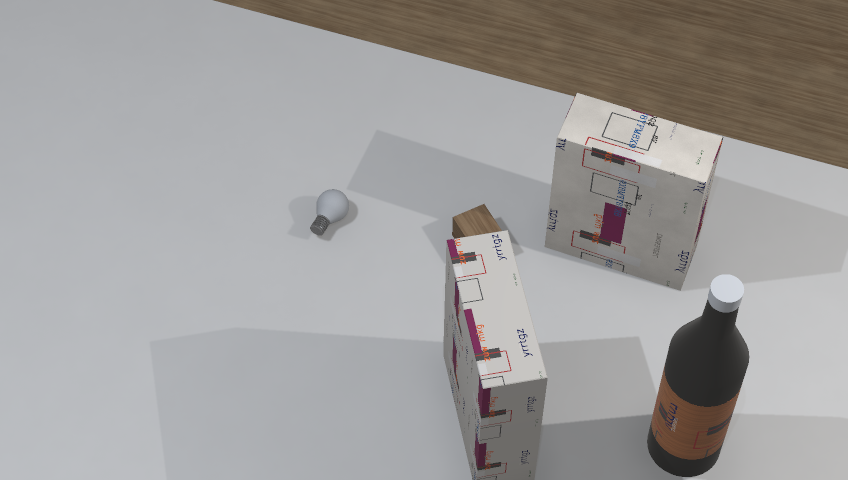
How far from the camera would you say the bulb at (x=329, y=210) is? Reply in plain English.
The camera is 1.92m from the bulb at (x=329, y=210).
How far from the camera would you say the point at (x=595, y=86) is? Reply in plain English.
The camera is 3.21m from the point at (x=595, y=86).
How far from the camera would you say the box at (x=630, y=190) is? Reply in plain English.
The camera is 1.79m from the box at (x=630, y=190).
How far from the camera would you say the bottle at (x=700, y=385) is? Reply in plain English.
The camera is 1.62m from the bottle at (x=700, y=385).
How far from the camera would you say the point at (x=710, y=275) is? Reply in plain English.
The camera is 1.91m from the point at (x=710, y=275).
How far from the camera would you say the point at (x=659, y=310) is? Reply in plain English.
The camera is 1.88m from the point at (x=659, y=310).
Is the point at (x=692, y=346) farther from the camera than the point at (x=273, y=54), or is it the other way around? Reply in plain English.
Farther: the point at (x=273, y=54)
